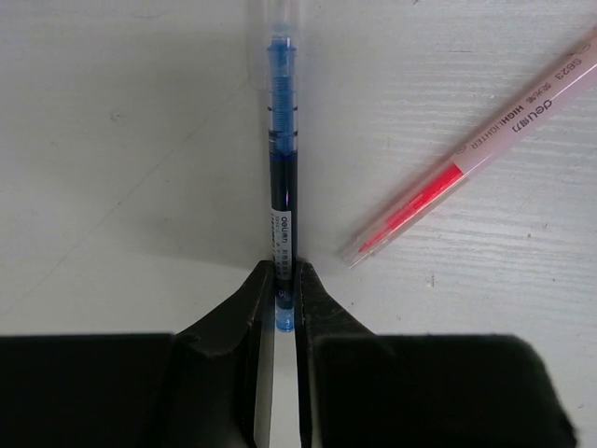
If I'm looking through this camera, how far away is point (354,203) in meters?

0.134

If I'm looking through this camera, how far away is point (295,113) in meters?

0.118

If I'm looking through this camera, how far away is point (115,161) in meters?

0.139

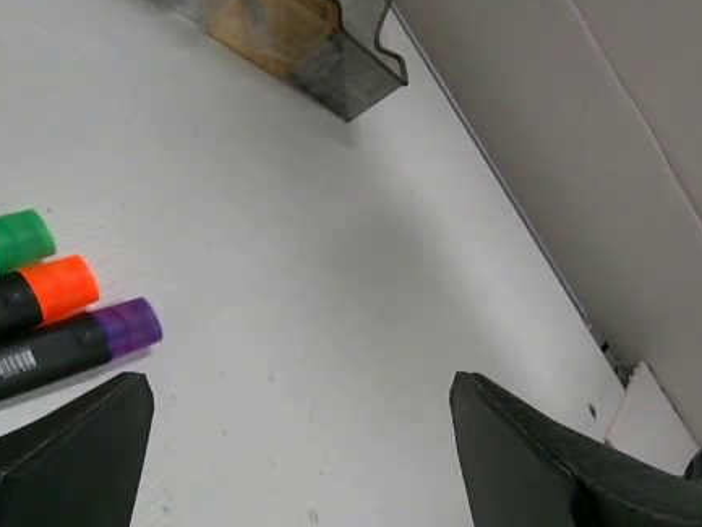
If I'm looking through this camera, how far away is point (93,505) in meters?

0.109

If I'm looking through this camera, how far away is point (556,357) in meters?

0.639

If I'm looking through this camera, how far away is point (219,284) in meters?

0.381

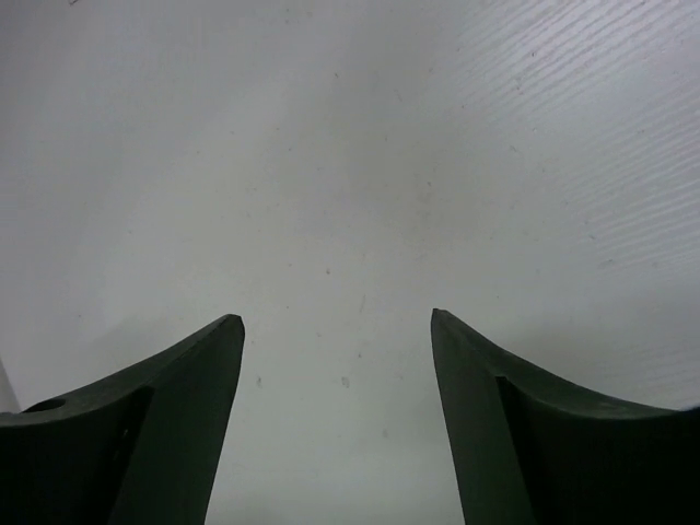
If I'm looking through this camera, how far away is point (430,278) in meters?

0.268

If I'm looking through this camera, how far away is point (281,203) in meters?

0.318

If I'm looking through this camera, how far away is point (48,387) in meters?

0.592

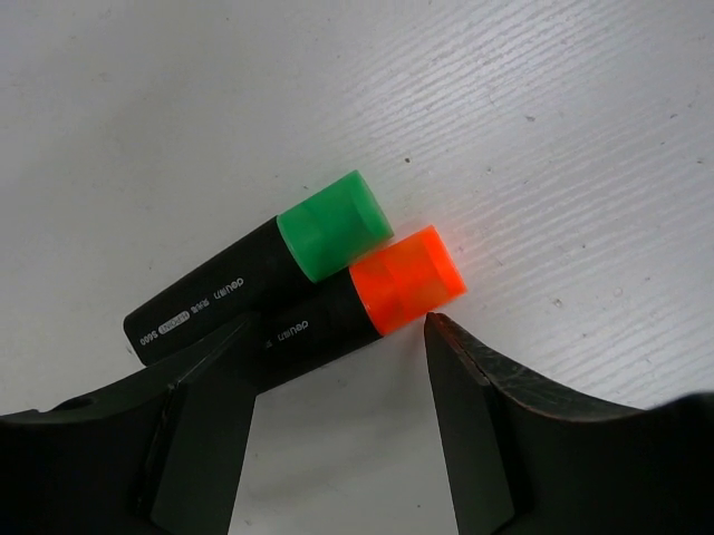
If I'm looking through this camera, how far away is point (341,116) in meters?

0.152

If I'm looking through this camera, how far away is point (340,80) in meters?

0.151

If I'm looking through this camera, how far away is point (146,132) in meters?

0.161

